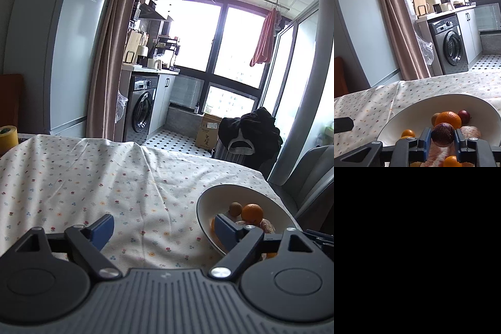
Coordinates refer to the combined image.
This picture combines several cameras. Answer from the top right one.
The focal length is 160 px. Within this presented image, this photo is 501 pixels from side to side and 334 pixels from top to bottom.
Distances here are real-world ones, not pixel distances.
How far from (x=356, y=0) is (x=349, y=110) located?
0.868m

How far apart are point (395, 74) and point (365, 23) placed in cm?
47.4

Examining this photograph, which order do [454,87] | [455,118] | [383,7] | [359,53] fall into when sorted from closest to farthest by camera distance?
[455,118]
[454,87]
[359,53]
[383,7]

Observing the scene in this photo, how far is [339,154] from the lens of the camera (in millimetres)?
315

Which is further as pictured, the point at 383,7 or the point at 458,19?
the point at 458,19

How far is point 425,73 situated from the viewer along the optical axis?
4.763 ft

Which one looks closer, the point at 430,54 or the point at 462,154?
the point at 462,154

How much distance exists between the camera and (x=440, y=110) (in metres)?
0.307

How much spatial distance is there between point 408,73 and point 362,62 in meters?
0.431

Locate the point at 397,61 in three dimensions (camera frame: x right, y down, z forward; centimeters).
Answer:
(-16.9, -17.9, 132.3)

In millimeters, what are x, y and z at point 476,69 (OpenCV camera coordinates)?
(818, -200, 2157)

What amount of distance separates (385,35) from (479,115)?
1.127m

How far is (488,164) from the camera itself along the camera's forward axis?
0.061 metres

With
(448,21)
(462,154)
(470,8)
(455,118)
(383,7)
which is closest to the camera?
(462,154)

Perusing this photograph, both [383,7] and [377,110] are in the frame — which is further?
[383,7]

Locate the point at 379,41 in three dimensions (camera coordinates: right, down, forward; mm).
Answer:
(-301, -316, 1184)

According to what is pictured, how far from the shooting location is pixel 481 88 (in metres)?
0.368

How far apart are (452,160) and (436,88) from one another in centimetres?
27.2

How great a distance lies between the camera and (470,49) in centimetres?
222.8

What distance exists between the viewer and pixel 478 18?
247.5 cm

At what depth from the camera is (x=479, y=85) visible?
15.04 inches

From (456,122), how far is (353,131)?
0.283 m

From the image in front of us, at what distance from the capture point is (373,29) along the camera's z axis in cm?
113.8
